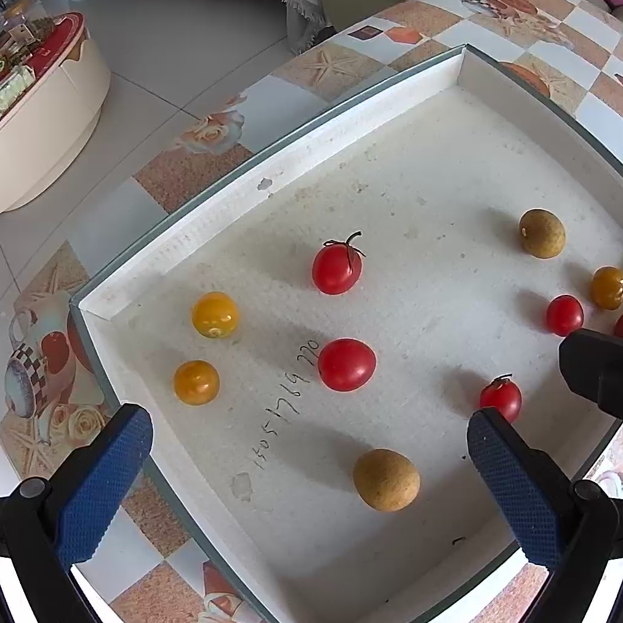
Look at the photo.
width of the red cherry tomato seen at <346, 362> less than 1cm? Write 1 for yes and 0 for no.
0

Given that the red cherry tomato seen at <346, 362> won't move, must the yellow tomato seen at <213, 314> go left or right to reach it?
Right

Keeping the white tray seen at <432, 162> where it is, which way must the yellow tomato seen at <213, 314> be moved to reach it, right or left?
Right

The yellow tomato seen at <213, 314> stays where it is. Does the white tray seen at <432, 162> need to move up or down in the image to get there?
Down

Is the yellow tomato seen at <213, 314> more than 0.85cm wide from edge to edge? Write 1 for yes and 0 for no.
1

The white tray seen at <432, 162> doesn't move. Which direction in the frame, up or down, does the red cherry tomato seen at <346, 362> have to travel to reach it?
Up

